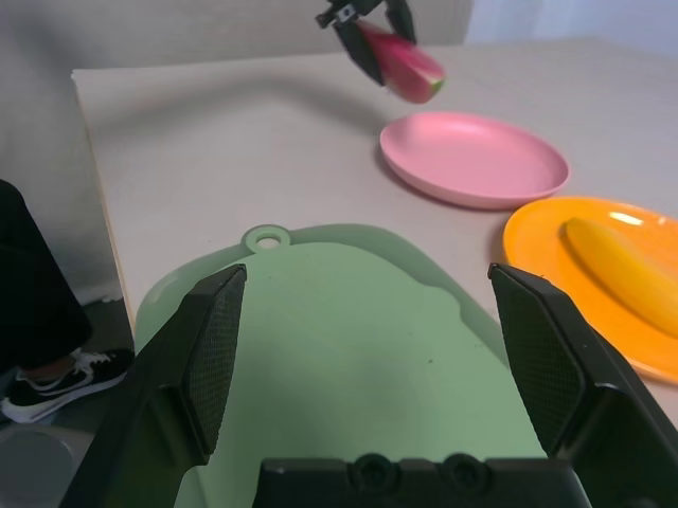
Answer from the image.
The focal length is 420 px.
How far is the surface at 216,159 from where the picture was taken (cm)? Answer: approx. 40.8 centimeters
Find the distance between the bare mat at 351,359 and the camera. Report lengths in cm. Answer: approx. 24.0 centimeters
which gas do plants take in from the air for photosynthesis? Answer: carbon dioxide
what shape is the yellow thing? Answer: it's long and rounded, a bit like a banana.
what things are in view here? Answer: there's a green mat, a pink plate, an orange plate with a yellow object on it, a pink object held by a second gripper, and someone's leg and shoe.
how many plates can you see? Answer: two plates
